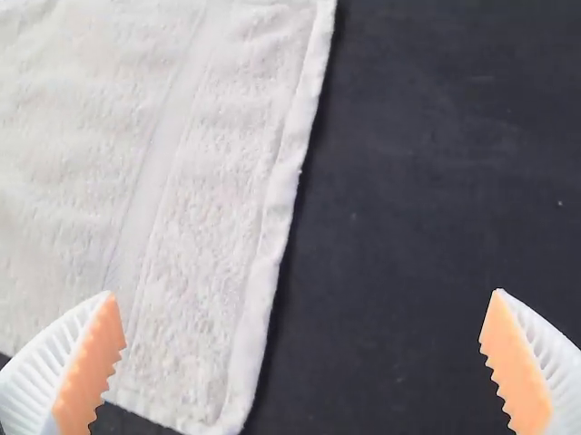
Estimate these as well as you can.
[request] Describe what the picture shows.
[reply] A white towel lies on the left side of a dark surface, with a white and orange gripper finger in each lower corner.
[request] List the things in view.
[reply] A white towel and two white and orange gripper fingers are in view.
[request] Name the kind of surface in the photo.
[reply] A dark, nearly black flat surface.
[request] What distance separates the spot at pixel (36, 373) from the camera, in centimetres? No need to be exact.
[reply] 9
